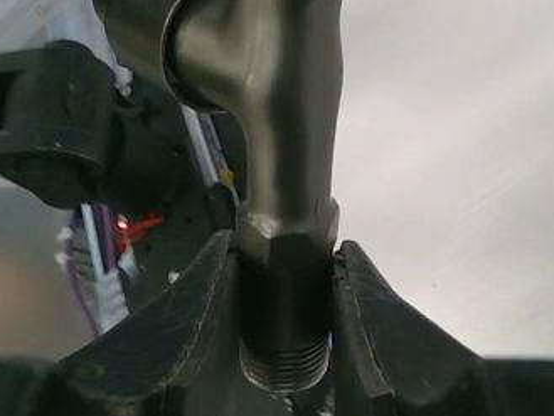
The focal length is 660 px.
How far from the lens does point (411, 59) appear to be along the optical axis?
0.401 metres

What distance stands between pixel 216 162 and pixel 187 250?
2.64 inches

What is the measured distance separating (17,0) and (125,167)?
0.368 m

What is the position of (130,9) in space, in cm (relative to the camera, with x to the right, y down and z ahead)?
(-2.8, -3.8, 12.4)

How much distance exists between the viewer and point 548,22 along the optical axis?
1.169 feet

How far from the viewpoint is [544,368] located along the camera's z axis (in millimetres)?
34

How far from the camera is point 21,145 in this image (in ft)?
1.184

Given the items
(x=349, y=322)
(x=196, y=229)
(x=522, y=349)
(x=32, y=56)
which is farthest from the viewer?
(x=196, y=229)

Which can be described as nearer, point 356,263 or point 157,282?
point 356,263

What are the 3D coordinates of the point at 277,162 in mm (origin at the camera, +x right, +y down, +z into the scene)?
(0, -8, 114)

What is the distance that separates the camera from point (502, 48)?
36.9cm

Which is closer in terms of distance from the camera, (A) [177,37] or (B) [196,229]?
(A) [177,37]

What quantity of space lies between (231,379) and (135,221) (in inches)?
14.27

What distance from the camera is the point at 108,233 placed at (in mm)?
515

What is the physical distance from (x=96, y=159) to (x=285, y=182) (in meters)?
0.285

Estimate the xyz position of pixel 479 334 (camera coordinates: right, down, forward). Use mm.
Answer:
(103, 64, 337)

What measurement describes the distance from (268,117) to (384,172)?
29.1 cm

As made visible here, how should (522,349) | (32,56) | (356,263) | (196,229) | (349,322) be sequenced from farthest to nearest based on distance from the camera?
1. (196,229)
2. (32,56)
3. (522,349)
4. (356,263)
5. (349,322)

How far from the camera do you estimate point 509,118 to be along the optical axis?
14.01 inches

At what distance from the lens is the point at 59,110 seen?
0.372m

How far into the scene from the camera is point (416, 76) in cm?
39.6

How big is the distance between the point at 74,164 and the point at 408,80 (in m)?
0.204

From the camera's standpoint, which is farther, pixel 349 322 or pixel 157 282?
pixel 157 282
